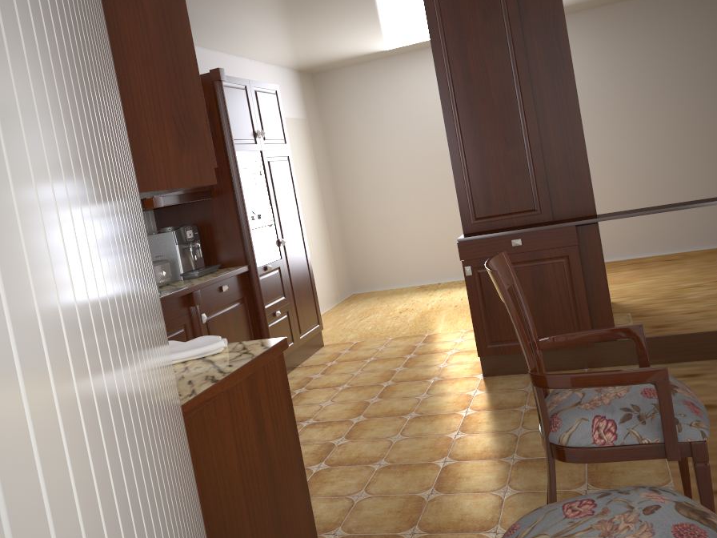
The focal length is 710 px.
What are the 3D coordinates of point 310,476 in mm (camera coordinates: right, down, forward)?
(-206, 881, 3081)

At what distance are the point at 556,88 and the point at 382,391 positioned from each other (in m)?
1.94

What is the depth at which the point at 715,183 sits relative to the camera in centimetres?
661

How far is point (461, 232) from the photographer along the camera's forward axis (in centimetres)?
743

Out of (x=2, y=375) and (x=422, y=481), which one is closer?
(x=2, y=375)

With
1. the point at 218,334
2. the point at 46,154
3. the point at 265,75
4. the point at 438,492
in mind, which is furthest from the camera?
the point at 265,75

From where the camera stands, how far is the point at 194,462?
1.49 metres

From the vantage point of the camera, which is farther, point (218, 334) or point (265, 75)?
point (265, 75)

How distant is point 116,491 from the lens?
449mm

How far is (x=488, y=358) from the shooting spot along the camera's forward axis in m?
3.99

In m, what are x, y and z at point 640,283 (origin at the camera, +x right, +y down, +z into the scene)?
(2.28, 0.11, 5.75)

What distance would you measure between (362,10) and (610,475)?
12.4ft

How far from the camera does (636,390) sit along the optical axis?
66.8 inches

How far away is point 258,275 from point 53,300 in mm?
4086

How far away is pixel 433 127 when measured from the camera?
24.1 ft

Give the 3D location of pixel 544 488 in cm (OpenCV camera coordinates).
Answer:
(67, 78, 259)

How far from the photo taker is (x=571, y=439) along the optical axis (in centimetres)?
167

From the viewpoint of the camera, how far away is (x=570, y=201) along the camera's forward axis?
12.6 feet

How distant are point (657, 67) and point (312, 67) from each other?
3.36 metres

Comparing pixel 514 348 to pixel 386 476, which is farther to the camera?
pixel 514 348

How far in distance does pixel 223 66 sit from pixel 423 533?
4347 millimetres

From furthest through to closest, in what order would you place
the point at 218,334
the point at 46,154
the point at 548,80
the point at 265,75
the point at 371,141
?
the point at 371,141
the point at 265,75
the point at 218,334
the point at 548,80
the point at 46,154

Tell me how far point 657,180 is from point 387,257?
9.27 feet
